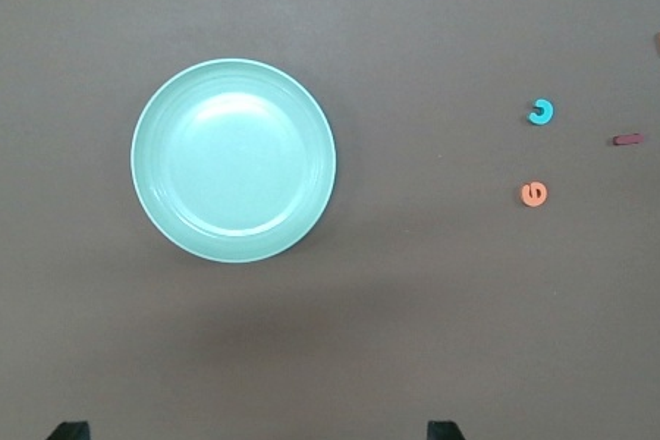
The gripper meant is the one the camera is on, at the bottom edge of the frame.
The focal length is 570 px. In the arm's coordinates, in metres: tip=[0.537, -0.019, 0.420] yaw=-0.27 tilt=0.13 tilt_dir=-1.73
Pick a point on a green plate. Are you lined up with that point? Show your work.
Green plate: at (235, 157)
Where the gripper would land: (279, 191)
Gap right in the picture ~ -0.044 m
Gap up in the picture ~ 0.035 m
Picture right, in the arm's axes = (cos(yaw), sin(yaw)) = (cos(-0.27), sin(-0.27)) = (0.964, -0.267)
Picture up, in the arm's axes = (-sin(yaw), cos(yaw)) = (0.267, 0.964)
Move = gap right * picture right + gap up * picture up = -0.044 * (0.964, -0.267) + 0.035 * (0.267, 0.964) = (-0.033, 0.045) m
Target = tip + move = (0.537, -0.019) + (-0.033, 0.045) = (0.504, 0.026) m
Length of the move = sqrt((-0.033)**2 + 0.045**2) = 0.056 m
Lined up (within 0.02 m)? 0.056 >= 0.02, so no
